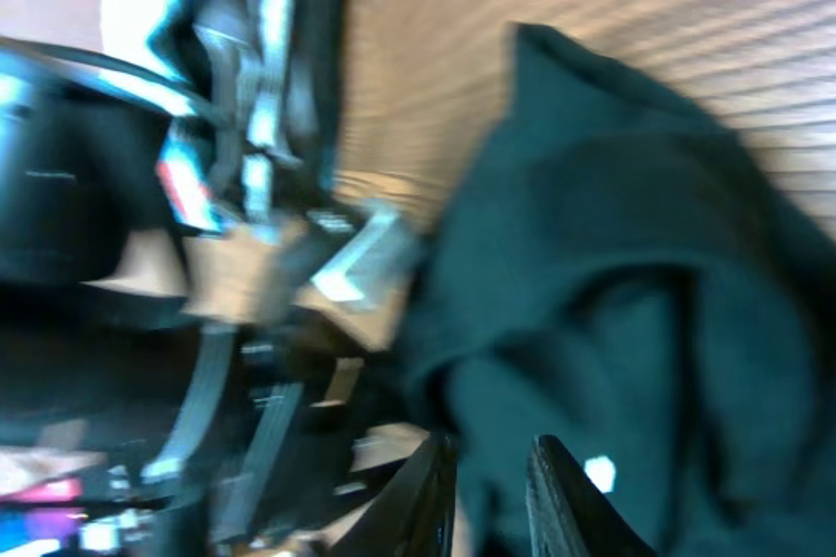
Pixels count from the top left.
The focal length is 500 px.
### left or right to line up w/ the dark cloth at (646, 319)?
The answer is right.

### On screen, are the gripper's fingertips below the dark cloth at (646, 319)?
Yes.

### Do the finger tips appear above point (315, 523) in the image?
Yes.

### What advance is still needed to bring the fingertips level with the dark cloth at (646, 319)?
Approximately 7 centimeters.

